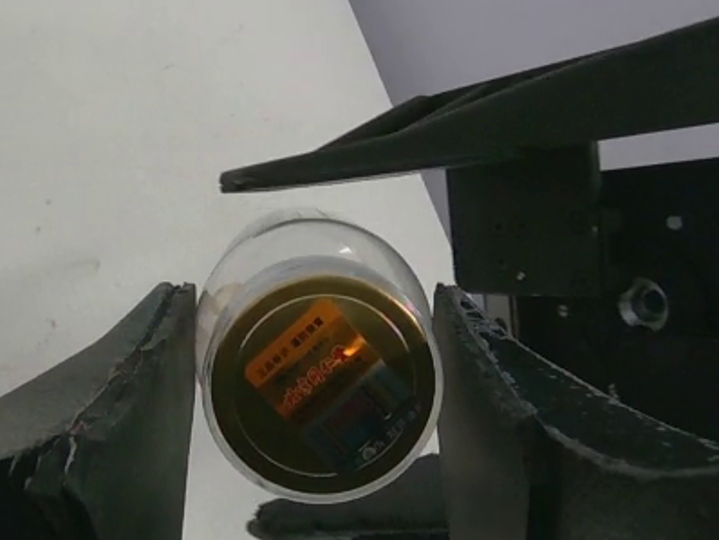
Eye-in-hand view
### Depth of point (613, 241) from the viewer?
The camera is 7.3 inches from point (613, 241).

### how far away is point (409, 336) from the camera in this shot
4.6 inches from the camera.

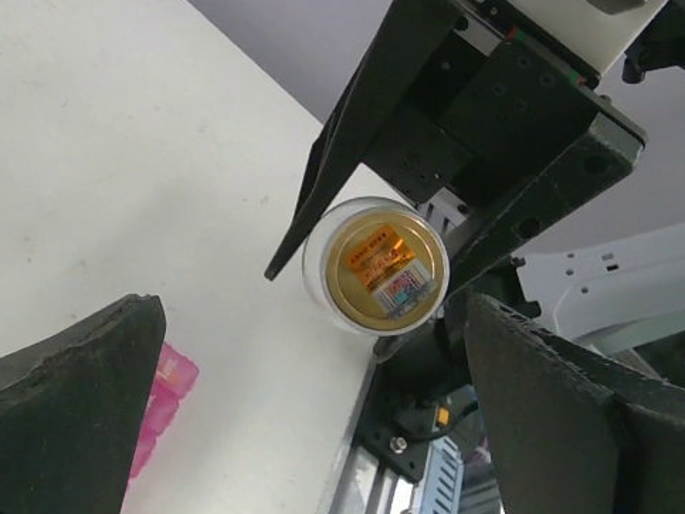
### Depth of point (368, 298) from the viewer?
The camera is 6.8 inches from point (368, 298).

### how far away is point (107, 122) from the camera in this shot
18.1 inches from the camera.

